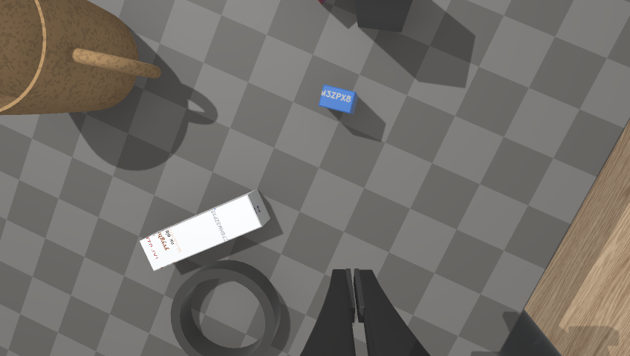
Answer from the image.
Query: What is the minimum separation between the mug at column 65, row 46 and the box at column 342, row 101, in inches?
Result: 4.8
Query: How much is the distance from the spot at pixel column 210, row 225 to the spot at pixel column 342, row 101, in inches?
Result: 5.8
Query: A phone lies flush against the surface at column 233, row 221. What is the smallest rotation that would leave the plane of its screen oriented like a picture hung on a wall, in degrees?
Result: 90
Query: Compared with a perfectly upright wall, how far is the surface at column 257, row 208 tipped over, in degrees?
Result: 1
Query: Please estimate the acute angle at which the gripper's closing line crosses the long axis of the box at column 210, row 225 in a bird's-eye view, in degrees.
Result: 25
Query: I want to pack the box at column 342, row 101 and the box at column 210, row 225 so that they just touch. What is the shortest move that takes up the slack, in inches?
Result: 3.6
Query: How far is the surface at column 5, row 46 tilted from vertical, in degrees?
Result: 3
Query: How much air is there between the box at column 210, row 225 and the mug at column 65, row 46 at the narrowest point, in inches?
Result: 4.3
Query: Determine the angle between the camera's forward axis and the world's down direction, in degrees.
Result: 10
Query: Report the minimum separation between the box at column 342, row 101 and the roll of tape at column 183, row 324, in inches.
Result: 6.1
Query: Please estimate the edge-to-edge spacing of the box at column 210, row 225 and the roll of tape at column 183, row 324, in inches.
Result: 0.7
